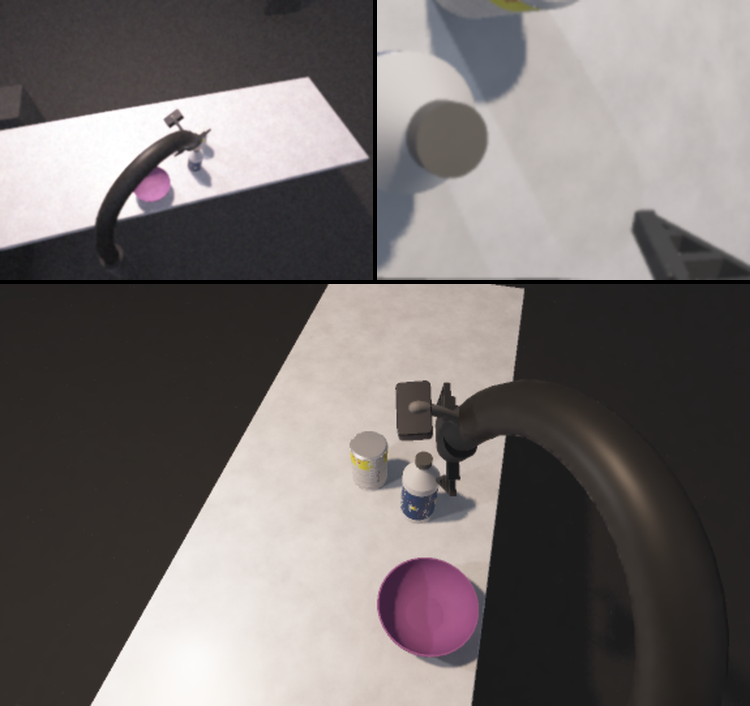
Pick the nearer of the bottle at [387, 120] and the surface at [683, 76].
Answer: The bottle at [387, 120].
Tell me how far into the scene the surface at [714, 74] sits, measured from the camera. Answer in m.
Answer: ~0.537 metres.
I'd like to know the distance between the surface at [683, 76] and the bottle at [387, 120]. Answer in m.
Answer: ~0.354 metres.
